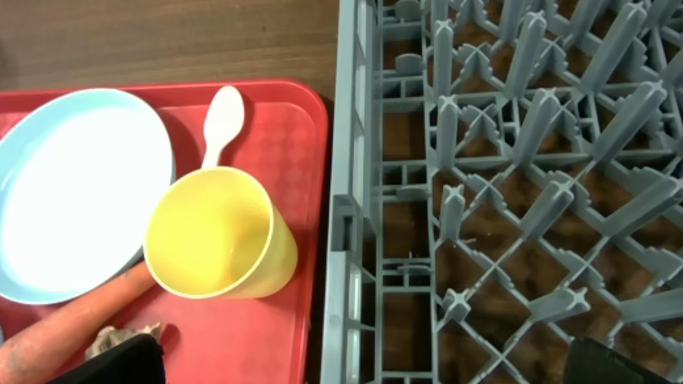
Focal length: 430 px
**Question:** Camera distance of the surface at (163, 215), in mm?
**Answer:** 250 millimetres

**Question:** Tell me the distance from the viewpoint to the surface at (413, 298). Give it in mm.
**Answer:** 280 millimetres

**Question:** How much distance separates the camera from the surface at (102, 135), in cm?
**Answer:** 38.2 centimetres

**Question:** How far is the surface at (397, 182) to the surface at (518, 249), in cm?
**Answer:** 9.4 centimetres

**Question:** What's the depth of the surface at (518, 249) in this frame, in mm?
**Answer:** 275 millimetres

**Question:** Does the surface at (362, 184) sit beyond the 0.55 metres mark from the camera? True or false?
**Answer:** false

